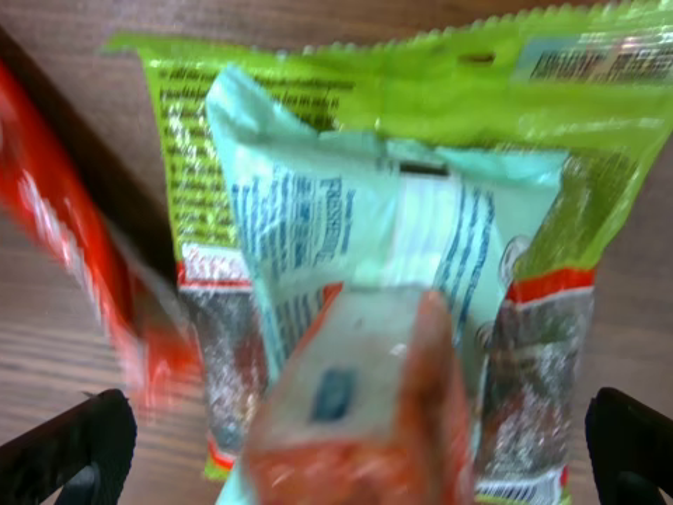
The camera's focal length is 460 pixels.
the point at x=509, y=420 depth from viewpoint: 6 inches
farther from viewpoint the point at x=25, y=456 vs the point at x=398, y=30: The point at x=398, y=30
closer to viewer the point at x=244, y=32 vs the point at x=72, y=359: The point at x=244, y=32
